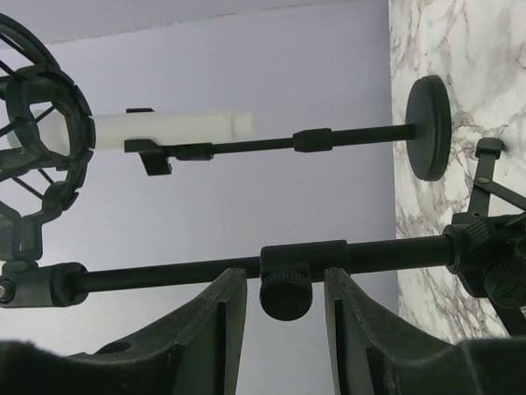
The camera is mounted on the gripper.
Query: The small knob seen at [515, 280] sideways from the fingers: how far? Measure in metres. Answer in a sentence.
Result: The lateral shift required before the jaws line up with the small knob seen at [515, 280] is 0.090 metres to the right.
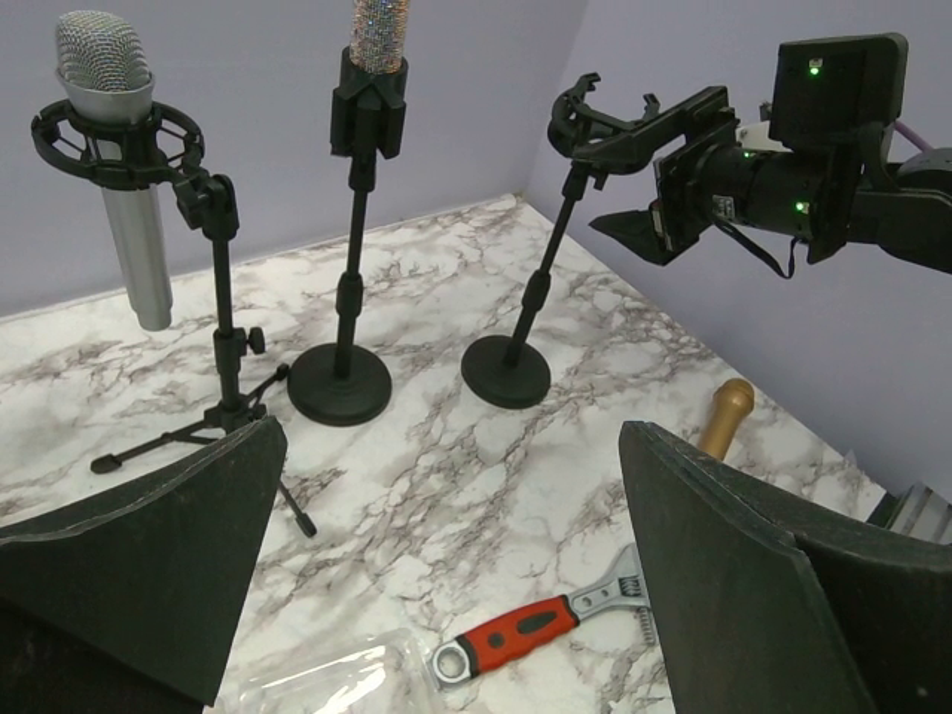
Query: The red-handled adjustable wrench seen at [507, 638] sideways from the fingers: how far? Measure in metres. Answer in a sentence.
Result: The lateral shift required before the jaws line up with the red-handled adjustable wrench seen at [507, 638] is 0.029 metres to the right.
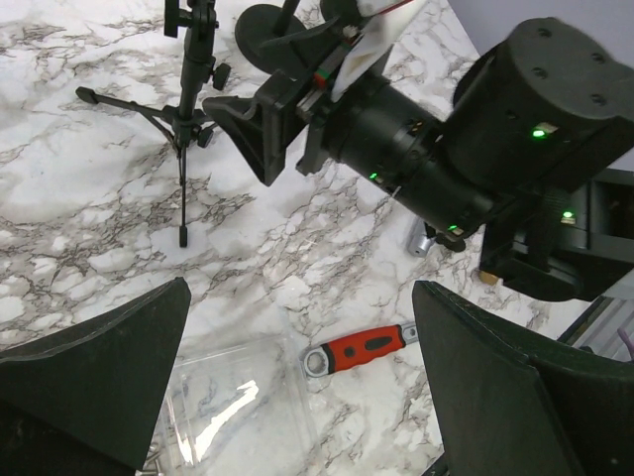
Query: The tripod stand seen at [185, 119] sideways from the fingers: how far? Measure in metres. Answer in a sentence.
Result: The lateral shift required before the jaws line up with the tripod stand seen at [185, 119] is 0.123 metres to the left.
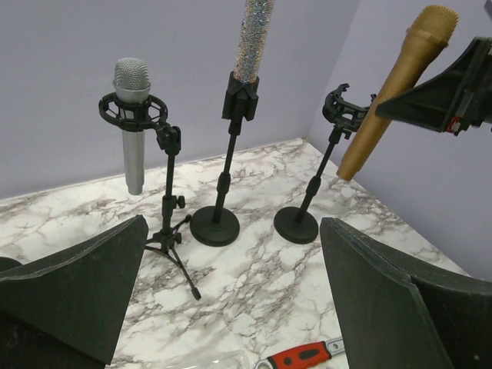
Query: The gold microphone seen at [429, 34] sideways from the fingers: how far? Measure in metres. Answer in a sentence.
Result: The lateral shift required before the jaws line up with the gold microphone seen at [429, 34] is 0.210 metres to the right.
